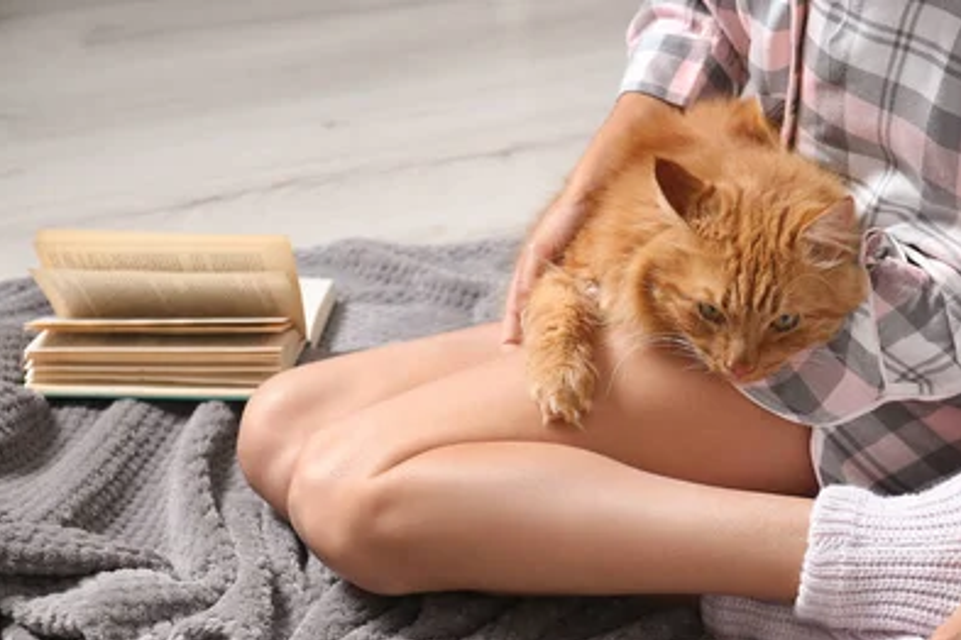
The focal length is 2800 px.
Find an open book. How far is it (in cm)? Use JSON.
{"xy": [169, 313], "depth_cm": 186.5}
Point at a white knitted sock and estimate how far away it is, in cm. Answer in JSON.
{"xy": [957, 555], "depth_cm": 151.2}
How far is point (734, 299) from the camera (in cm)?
152.1
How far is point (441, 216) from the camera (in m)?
2.229
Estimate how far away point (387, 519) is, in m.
1.560
